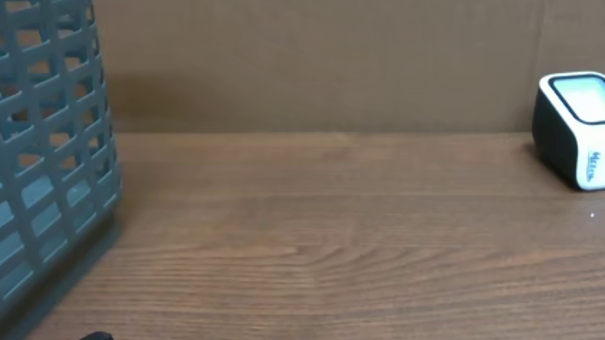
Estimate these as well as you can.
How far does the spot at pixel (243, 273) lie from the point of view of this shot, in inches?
Relative to the camera, the spot at pixel (243, 273) sits at a depth of 15.0 inches.
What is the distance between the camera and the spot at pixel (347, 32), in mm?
In this image, the depth of the spot at pixel (347, 32) is roughly 577 millimetres.
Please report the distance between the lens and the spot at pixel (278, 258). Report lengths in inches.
From the lens, the spot at pixel (278, 258) is about 15.5 inches away.
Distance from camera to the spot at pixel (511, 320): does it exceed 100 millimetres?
Yes.
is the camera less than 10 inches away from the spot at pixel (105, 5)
No.
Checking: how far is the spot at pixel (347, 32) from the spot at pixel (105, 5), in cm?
The distance of the spot at pixel (347, 32) from the spot at pixel (105, 5) is about 30.4 centimetres.
